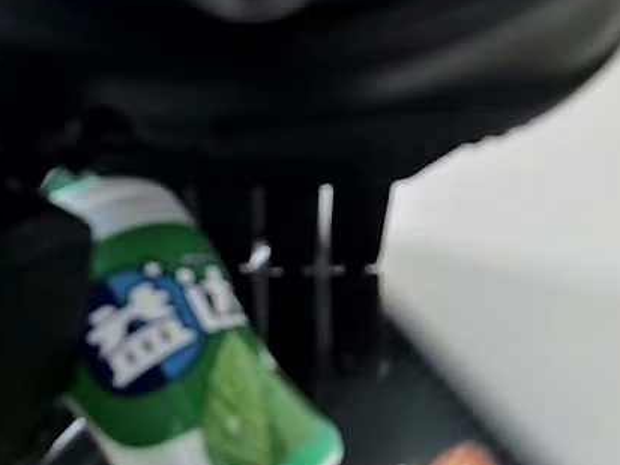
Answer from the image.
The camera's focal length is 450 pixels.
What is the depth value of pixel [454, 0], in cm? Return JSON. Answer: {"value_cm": 5.4}
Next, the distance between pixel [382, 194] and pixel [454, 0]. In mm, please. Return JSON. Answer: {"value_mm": 48}
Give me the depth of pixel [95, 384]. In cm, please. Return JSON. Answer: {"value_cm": 7.2}
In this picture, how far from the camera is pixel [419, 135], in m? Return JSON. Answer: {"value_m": 0.071}
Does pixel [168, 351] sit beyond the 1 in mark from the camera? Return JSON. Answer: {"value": true}
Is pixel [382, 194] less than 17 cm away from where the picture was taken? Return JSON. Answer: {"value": true}
